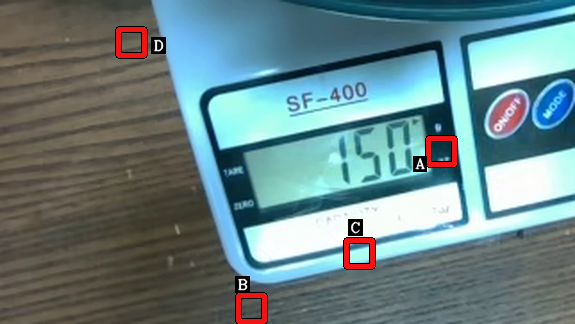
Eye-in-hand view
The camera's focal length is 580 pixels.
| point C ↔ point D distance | 95 mm |
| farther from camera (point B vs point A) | Point B |
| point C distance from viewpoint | 179 mm |
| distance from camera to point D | 187 mm |
